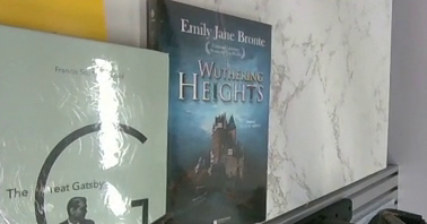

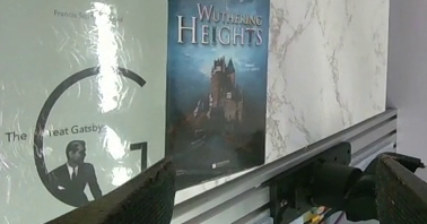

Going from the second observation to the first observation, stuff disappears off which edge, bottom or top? bottom
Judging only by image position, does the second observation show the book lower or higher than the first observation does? higher
